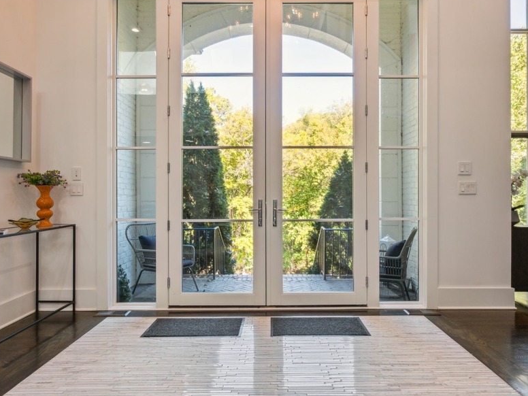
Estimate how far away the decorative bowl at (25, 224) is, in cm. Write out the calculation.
Endpoints: (7, 222), (39, 222)
Actual size ≈ 21.7 cm
Size in pixels = 39 − 7 = 32 px
Focal length ≈ 460 px
Depth = focal length × actual size / size in pixels = 460 × 21.7 / 32 = 311.9 cm
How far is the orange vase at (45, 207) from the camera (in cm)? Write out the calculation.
Endpoints: (44, 185), (45, 229)
Actual size ≈ 34.0 cm
Size in pixels = √((45 − 44)² + (229 − 185)²) = 44 px
Depth = focal length × actual size / size in pixels = 460 × 34.0 / 44 = 355.5 cm
